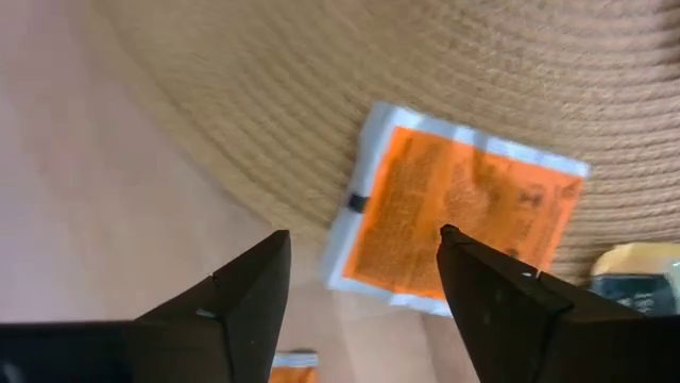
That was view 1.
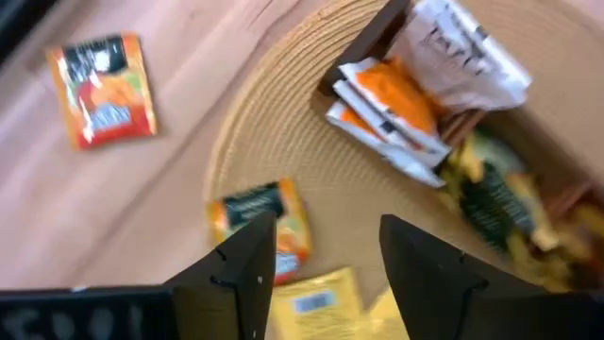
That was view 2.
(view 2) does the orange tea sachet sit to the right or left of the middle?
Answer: Left.
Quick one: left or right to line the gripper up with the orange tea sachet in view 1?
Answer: Right.
